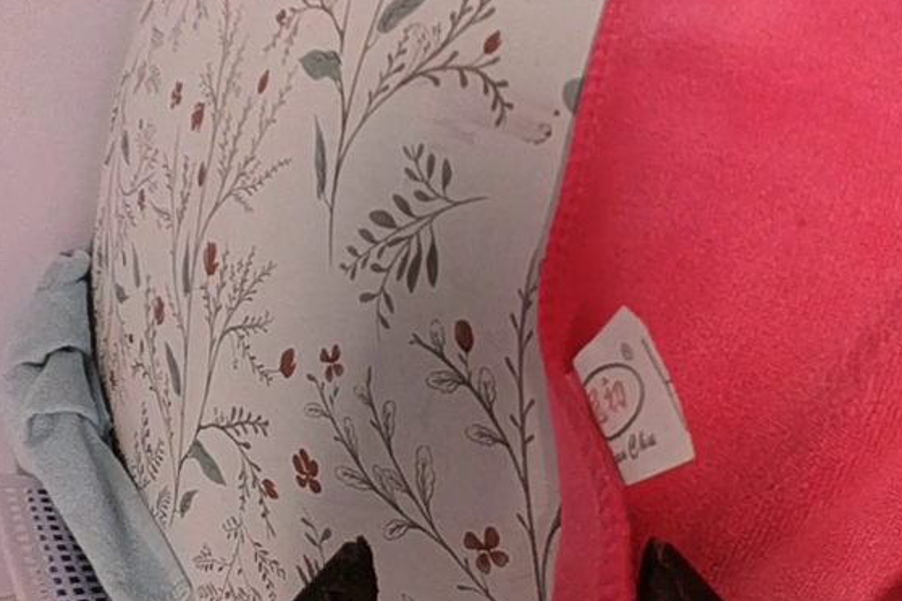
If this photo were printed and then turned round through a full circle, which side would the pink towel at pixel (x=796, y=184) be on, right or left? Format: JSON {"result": "right"}
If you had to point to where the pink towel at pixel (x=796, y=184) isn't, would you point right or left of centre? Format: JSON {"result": "left"}
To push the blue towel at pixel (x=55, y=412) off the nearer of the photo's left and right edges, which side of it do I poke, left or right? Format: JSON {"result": "right"}
